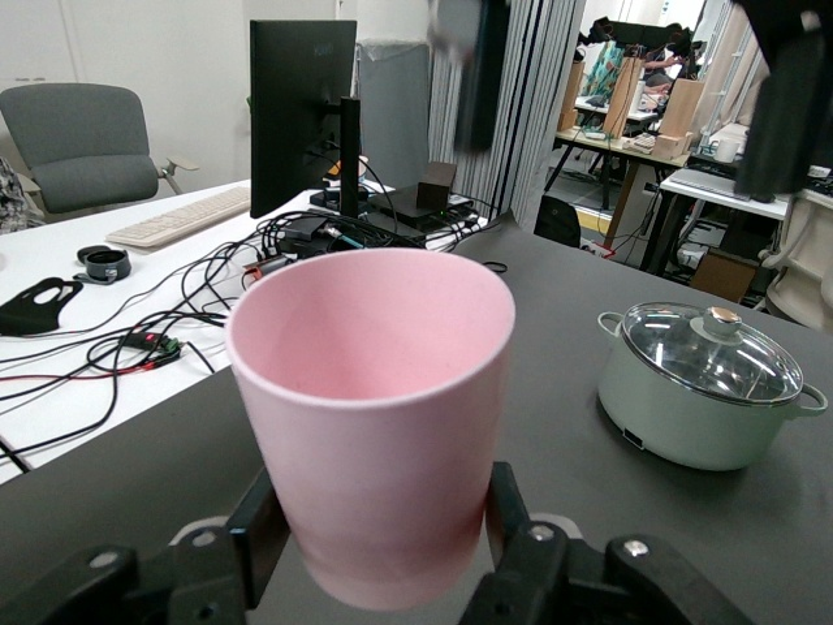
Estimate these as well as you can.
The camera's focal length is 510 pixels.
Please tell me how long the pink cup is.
I'd say 94 mm.
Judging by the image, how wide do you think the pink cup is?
I'd estimate 55 mm.
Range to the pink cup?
It's 153 mm away.
